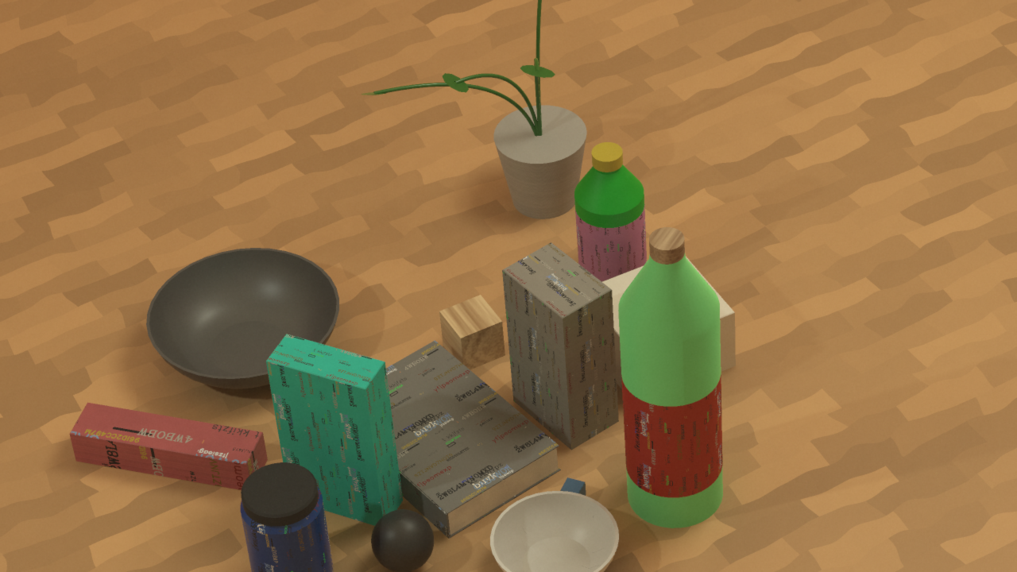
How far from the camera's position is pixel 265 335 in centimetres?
274.8

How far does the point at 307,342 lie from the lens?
2477mm

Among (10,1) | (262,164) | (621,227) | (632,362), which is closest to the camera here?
(632,362)

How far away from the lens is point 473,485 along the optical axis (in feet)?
8.321

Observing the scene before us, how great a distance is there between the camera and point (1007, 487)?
2.537 meters

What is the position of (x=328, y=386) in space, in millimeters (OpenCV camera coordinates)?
(-159, 89, 2448)

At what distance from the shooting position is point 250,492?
2432 mm

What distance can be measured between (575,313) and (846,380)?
0.310 meters

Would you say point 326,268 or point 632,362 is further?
point 326,268

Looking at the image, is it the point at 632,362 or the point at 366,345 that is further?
the point at 366,345

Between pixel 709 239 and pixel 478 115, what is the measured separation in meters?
0.324

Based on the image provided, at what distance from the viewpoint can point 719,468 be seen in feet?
8.238

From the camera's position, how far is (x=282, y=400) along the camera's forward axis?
2.489 metres

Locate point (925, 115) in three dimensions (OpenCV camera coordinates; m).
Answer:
(0.442, -0.181, 2.946)

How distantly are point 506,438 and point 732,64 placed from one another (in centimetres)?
64.3

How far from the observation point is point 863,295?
8.997ft

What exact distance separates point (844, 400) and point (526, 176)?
41.2 centimetres
